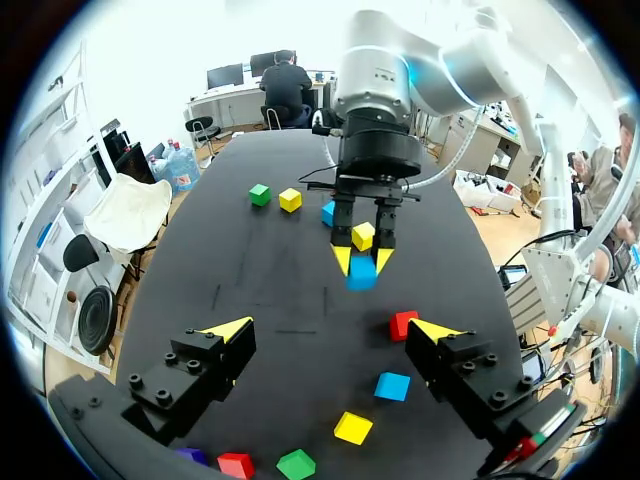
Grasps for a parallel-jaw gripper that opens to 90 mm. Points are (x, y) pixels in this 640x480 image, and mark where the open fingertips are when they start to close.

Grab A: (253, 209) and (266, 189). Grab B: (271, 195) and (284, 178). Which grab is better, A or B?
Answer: A

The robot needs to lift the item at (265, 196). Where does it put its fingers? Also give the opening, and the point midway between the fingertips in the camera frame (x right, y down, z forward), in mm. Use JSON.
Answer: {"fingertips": [[248, 196], [274, 201]], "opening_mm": 65, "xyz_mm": [-141, -93, 406]}

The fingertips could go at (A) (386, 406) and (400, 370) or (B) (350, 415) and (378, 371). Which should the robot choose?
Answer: A

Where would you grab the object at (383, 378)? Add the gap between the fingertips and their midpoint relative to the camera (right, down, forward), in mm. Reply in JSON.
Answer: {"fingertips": [[368, 382], [408, 391]], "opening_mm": 54, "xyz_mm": [71, 171, 203]}

